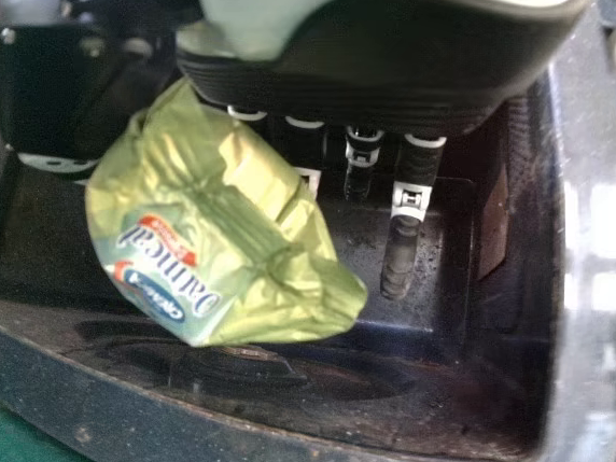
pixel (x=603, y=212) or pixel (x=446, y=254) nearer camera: pixel (x=603, y=212)
